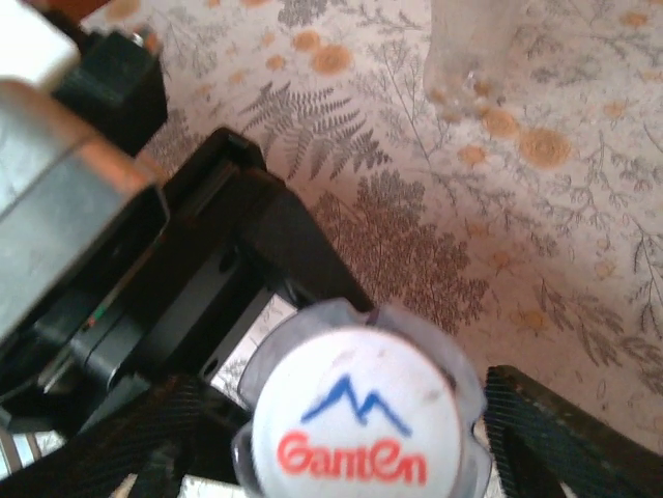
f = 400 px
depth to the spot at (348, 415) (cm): 6
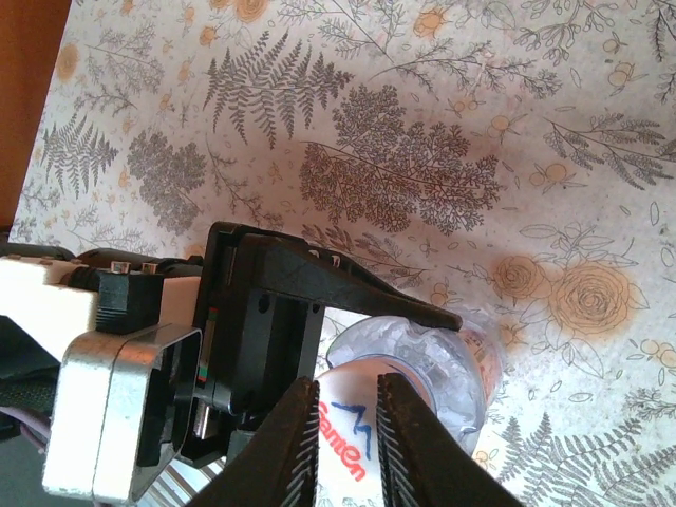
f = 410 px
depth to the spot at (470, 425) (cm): 12
